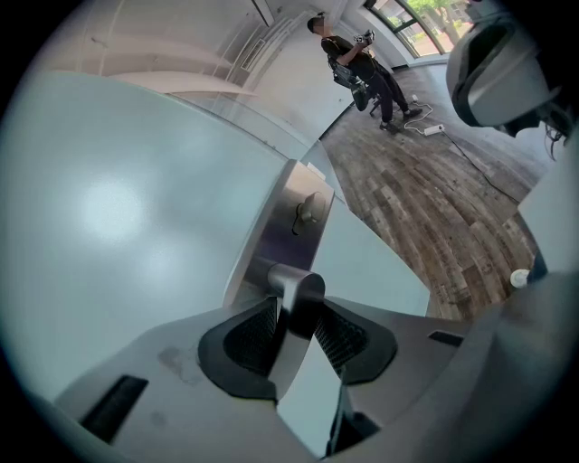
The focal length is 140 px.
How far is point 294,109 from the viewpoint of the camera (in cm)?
312.2

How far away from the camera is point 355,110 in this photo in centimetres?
282.8

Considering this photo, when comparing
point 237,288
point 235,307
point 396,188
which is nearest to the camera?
point 235,307

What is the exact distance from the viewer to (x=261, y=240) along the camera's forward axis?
0.12 m

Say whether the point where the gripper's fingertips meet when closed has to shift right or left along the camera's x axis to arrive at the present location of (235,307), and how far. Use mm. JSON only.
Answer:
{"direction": "left", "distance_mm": 47}

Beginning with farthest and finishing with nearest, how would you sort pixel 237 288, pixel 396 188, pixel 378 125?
pixel 378 125 → pixel 396 188 → pixel 237 288

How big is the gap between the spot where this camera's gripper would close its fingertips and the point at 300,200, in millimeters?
85

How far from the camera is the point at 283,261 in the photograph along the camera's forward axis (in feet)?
0.40

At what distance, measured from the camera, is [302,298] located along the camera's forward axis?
0.09m

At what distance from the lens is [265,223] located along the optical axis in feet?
0.39

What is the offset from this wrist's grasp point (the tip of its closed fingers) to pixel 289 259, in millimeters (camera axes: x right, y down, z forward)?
(-11, -26, 14)

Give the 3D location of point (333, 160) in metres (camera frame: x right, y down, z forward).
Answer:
(0.845, -1.426, 2.556)

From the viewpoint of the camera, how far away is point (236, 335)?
6.2 centimetres

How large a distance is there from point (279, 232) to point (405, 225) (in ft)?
3.94

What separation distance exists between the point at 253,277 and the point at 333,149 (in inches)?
135.68

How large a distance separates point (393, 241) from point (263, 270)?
1166 millimetres

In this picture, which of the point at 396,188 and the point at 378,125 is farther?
the point at 378,125

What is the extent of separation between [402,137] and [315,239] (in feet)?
6.88

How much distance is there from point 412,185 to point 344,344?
145.8cm

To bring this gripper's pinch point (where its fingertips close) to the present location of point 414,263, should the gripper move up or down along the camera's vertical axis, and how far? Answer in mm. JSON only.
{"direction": "down", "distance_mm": 174}

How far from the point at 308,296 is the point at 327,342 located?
41 millimetres

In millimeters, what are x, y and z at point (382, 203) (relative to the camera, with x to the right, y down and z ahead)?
(882, -266, 1184)

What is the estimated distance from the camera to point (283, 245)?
0.12 m

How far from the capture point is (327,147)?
10.482ft

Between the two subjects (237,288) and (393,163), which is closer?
(237,288)

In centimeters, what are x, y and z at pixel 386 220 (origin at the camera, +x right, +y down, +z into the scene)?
(83.9, -8.8, 107.0)

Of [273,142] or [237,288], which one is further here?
[273,142]
